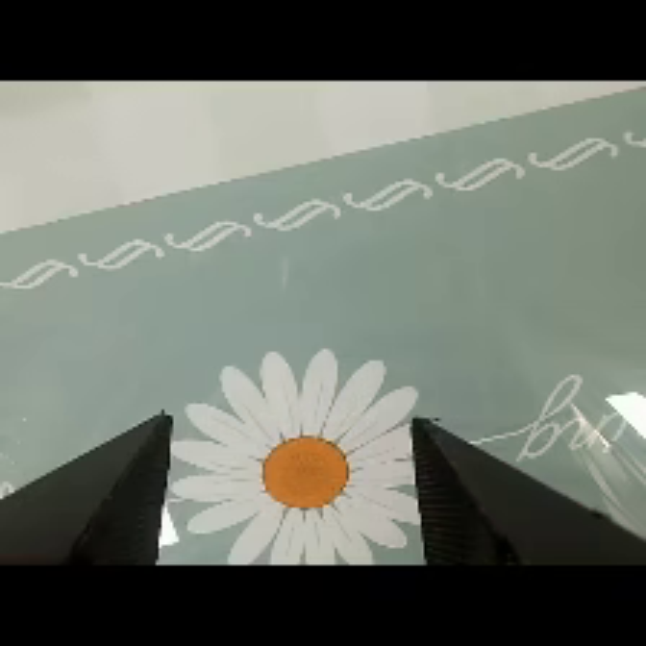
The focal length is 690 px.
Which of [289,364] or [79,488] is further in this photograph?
[289,364]

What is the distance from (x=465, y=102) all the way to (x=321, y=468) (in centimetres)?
16.1

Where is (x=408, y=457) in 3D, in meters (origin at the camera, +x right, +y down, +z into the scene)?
(0.047, 0.054, 0.303)

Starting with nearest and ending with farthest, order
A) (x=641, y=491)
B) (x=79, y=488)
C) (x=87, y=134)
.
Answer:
(x=79, y=488) → (x=87, y=134) → (x=641, y=491)

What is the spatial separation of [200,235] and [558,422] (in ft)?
0.562

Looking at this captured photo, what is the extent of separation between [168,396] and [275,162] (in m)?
0.105

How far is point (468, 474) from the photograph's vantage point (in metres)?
0.094

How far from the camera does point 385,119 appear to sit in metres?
0.251

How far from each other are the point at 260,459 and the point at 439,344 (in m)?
0.091

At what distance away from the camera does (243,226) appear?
264mm

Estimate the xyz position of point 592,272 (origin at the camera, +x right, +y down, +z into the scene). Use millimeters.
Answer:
(116, -24, 275)

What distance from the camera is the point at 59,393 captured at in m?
0.286

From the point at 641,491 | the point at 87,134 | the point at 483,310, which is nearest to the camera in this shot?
the point at 87,134

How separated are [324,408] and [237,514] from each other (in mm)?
66

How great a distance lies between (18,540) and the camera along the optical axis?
0.243 feet

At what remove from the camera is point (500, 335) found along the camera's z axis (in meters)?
0.283

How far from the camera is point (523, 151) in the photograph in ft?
0.842

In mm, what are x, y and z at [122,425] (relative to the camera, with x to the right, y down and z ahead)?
(-75, 39, 292)

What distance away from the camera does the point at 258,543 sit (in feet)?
1.043

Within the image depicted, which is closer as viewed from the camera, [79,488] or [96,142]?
[79,488]

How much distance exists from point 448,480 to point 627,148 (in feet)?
0.682

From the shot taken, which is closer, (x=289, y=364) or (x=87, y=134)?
(x=87, y=134)

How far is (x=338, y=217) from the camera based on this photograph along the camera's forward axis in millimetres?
264
